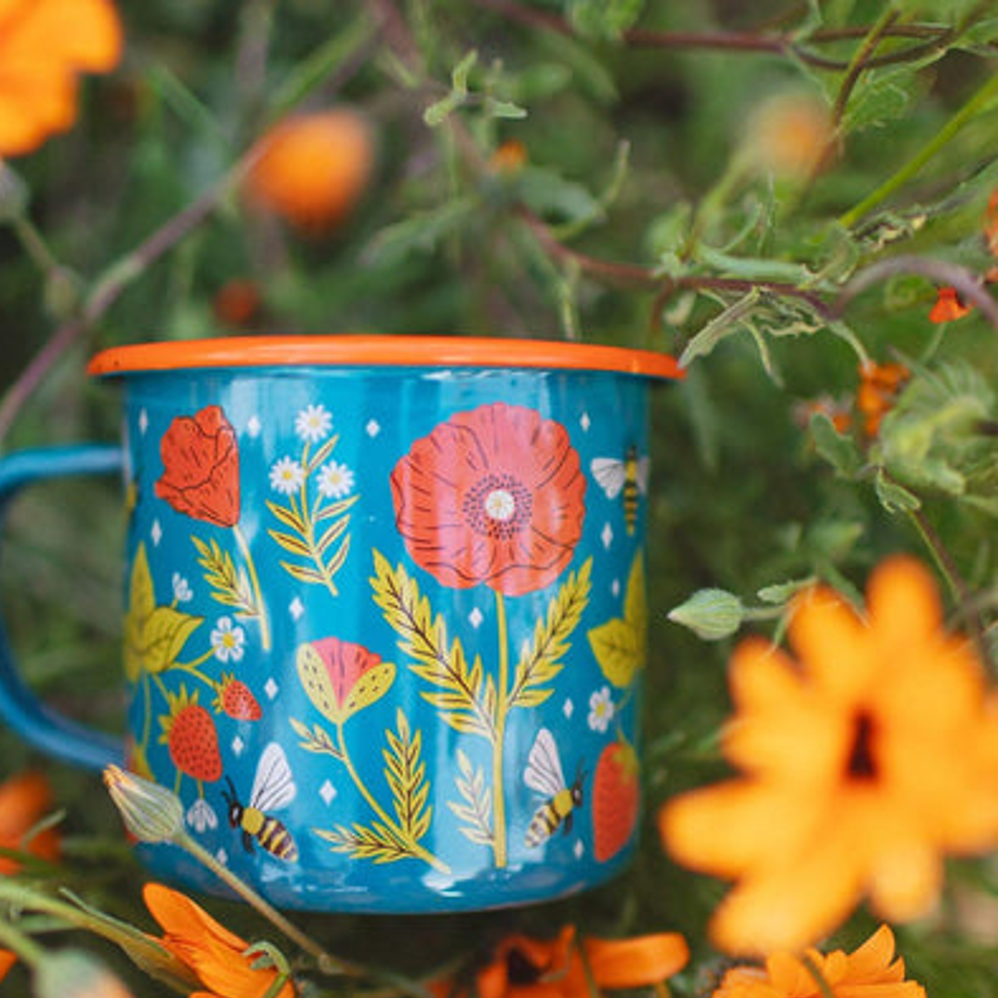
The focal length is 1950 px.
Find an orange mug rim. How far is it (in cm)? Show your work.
Pixel: (381, 355)
Endpoints: (97, 355), (680, 366)
Apparent size = sqrt((680 - 97)**2 + (366 - 355)**2) = 583 px
Physical size ~ 8.3 cm
Distance = focal length * physical size / apparent size = 1950 * 8.3 / 583 = 27.8 cm
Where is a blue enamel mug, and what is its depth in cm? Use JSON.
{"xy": [368, 611], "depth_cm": 28.2}
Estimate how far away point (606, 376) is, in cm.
29.1
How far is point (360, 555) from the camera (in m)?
0.281
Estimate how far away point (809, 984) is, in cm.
27.3
